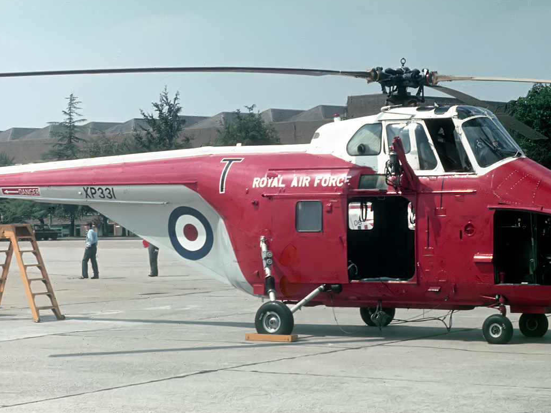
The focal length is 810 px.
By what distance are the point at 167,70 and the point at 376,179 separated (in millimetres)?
3533

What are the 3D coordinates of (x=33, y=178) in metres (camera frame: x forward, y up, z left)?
(14.53, 0.50, 4.33)

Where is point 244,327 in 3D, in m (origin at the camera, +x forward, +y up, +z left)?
(13.88, -2.07, 0.53)

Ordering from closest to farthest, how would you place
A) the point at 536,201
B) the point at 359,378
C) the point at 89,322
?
the point at 359,378
the point at 536,201
the point at 89,322

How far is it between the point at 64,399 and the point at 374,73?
6419 millimetres

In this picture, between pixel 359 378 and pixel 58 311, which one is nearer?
pixel 359 378

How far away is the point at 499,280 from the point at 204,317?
6.19 meters

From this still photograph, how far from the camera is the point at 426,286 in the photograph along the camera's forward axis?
11.6 meters

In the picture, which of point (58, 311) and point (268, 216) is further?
point (58, 311)

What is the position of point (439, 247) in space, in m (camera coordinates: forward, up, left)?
(11.53, -0.58, -2.33)

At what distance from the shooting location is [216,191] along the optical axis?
514 inches

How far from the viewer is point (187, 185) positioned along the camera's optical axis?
525 inches

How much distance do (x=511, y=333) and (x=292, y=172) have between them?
3951 millimetres

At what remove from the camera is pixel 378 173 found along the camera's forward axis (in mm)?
11997

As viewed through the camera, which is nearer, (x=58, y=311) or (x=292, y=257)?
(x=292, y=257)

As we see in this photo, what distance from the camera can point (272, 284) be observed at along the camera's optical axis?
1245 centimetres

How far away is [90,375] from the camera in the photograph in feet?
30.4

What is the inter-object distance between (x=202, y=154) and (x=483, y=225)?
15.8 ft

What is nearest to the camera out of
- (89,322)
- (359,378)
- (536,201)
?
(359,378)

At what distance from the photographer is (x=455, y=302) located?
11604 mm

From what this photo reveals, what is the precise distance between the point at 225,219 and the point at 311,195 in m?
1.66

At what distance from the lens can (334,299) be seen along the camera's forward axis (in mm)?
12330

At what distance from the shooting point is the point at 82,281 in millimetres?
25081
